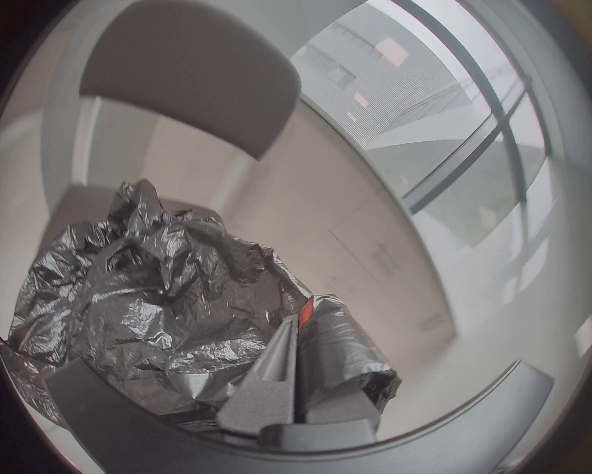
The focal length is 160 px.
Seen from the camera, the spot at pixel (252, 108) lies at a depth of 227 mm.
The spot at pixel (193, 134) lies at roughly 432 mm from the camera.
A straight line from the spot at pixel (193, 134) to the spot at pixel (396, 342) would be 1446 mm long.
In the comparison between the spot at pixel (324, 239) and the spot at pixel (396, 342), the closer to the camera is the spot at pixel (324, 239).
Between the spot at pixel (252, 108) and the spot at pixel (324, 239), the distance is 423 mm.
